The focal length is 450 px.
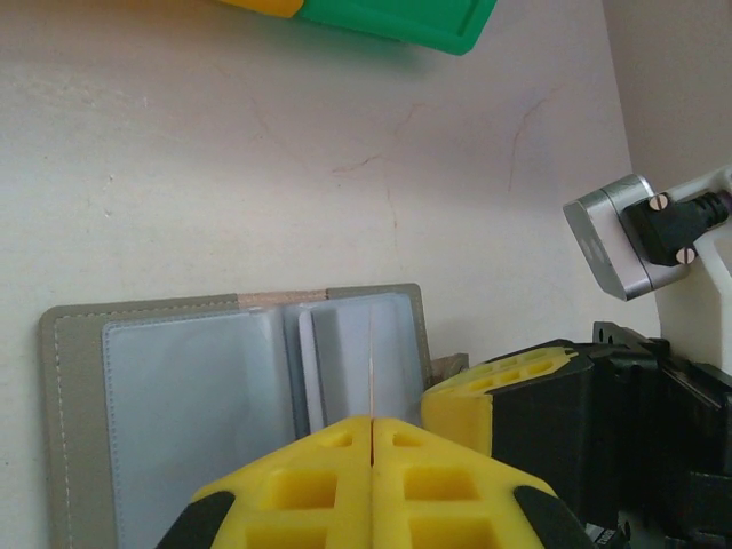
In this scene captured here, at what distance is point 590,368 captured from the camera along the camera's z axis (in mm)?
153

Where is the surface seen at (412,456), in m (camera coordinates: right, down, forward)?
(0.007, 0.030, 0.074)

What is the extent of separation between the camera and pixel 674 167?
0.557 m

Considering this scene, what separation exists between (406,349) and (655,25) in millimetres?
604

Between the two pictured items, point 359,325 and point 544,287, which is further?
point 544,287

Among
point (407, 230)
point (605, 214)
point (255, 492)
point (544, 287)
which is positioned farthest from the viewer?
point (544, 287)

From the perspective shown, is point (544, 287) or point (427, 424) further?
point (544, 287)

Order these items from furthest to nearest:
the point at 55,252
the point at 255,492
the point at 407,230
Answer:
the point at 407,230, the point at 55,252, the point at 255,492

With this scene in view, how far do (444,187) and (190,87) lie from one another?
15.1cm

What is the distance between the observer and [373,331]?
0.198 meters

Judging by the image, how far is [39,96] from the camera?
13.2 centimetres

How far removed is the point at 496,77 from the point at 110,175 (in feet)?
0.938

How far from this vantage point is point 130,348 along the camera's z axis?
5.37 inches

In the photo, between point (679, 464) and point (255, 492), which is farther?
point (679, 464)

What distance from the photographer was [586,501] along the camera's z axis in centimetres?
15.7

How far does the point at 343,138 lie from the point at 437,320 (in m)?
0.106

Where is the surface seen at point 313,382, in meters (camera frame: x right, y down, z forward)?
(-0.020, 0.041, 0.171)

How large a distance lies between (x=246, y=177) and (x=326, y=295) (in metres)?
0.058

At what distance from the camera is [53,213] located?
13.0cm

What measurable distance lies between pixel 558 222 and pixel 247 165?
0.281 meters

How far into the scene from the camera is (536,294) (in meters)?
0.326

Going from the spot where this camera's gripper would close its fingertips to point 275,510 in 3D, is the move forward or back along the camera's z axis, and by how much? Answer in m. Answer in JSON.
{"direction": "back", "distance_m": 0.034}

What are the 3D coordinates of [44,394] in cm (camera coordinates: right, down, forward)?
(-8.8, 3.3, 12.1)

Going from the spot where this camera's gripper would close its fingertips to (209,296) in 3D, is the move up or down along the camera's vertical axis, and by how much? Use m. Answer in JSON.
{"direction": "up", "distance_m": 0.027}

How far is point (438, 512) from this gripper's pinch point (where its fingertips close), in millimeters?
36

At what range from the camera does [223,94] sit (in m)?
0.174

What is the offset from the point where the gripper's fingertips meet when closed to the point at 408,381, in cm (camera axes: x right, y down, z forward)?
(1.8, 1.6, 11.9)
